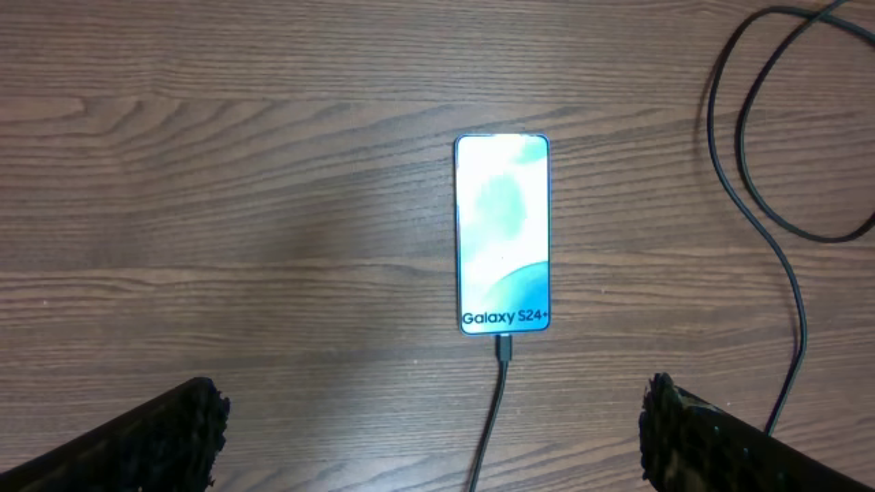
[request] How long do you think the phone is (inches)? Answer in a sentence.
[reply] The longest side of the phone is approximately 6.2 in.
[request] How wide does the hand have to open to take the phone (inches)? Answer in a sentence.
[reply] To grasp the phone, the gripper must open about 2.9 in.
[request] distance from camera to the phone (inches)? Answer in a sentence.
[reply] The phone has a depth from the camera of 13.6 in.
